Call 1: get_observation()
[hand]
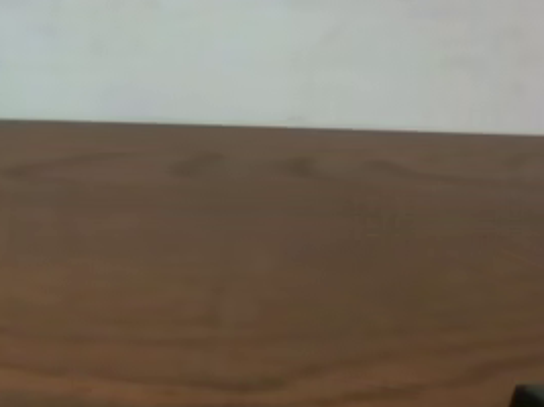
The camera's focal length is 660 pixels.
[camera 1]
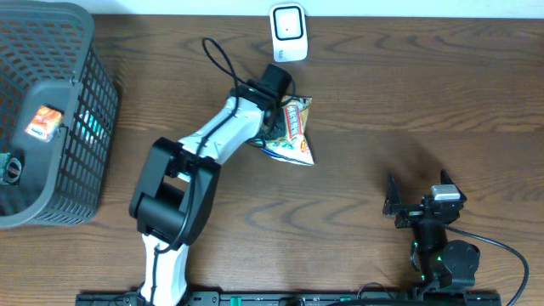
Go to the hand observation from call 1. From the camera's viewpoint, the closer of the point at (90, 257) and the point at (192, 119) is the point at (90, 257).
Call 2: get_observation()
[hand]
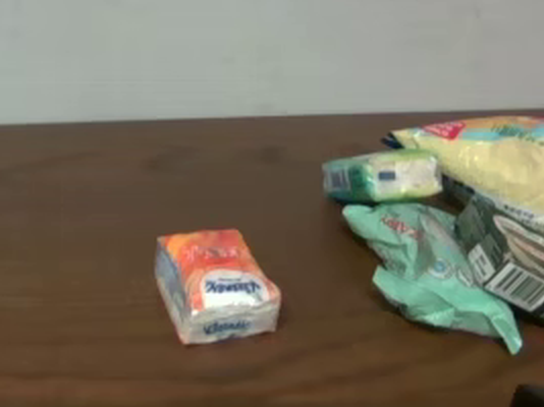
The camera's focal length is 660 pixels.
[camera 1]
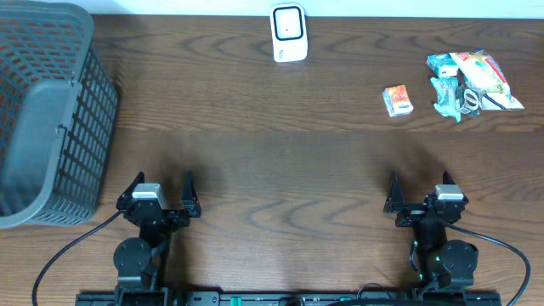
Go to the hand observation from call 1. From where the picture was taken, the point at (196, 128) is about 59.7 cm away.
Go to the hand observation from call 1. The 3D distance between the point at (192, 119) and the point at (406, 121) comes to 19.4 cm.
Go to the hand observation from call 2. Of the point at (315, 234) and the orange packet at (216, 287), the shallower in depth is the orange packet at (216, 287).
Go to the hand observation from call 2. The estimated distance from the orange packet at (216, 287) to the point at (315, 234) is 12.4 cm.
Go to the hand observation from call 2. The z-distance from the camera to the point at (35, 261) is 40.8 cm.
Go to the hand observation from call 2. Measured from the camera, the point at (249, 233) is 45.8 cm away.
